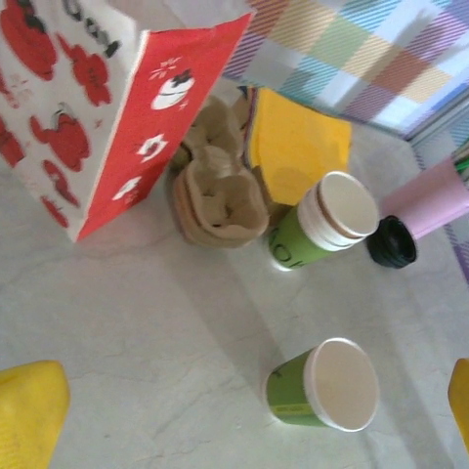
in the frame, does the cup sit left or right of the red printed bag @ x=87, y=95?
Right.
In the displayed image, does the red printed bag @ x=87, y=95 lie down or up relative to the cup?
Up.
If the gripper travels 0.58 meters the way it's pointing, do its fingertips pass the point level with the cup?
Yes.
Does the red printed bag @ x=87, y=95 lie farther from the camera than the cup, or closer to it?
Closer.
